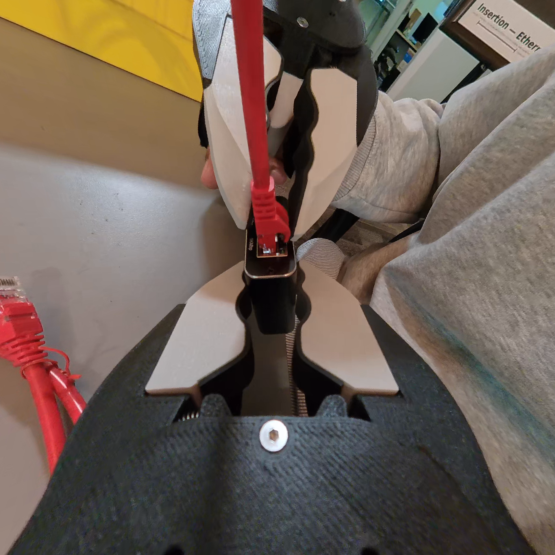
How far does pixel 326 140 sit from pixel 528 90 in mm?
242

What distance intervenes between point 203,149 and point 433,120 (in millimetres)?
248

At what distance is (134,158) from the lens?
188 mm

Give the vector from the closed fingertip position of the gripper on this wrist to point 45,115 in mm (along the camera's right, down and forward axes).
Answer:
(-166, -107, 24)

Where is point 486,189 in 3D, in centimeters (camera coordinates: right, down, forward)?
(17.9, -7.5, 20.0)

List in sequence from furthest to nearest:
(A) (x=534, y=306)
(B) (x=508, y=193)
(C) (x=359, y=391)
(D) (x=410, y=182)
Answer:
(D) (x=410, y=182)
(B) (x=508, y=193)
(A) (x=534, y=306)
(C) (x=359, y=391)

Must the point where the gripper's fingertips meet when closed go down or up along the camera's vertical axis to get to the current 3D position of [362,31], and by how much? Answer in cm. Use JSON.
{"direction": "up", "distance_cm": 12.3}

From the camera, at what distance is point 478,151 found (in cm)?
20.7

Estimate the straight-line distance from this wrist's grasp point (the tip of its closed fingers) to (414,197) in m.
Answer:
0.23

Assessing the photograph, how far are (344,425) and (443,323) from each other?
0.19m

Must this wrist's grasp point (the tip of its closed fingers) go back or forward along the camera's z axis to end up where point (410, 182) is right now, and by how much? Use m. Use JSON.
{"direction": "forward", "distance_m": 0.121}

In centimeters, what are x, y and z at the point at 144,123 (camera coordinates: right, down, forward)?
(-12.1, -13.9, 21.0)

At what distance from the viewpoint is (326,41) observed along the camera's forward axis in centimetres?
11.5

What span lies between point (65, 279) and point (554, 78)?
14.75 inches

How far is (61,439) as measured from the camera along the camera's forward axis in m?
0.09

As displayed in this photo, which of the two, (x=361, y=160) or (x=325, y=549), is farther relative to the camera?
(x=361, y=160)

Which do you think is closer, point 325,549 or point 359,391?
point 325,549

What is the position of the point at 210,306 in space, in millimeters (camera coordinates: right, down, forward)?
(-26, 11, 91)

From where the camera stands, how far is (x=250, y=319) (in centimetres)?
17.1

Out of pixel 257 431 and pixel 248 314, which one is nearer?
pixel 257 431

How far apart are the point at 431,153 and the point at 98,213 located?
0.32 meters

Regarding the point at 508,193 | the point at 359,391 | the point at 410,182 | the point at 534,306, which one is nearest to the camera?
the point at 359,391

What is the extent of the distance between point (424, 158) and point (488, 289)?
0.537ft

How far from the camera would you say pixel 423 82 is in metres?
2.22

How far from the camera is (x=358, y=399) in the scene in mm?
62

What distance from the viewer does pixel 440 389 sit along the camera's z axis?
0.06 m

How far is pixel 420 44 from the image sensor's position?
3.14 metres
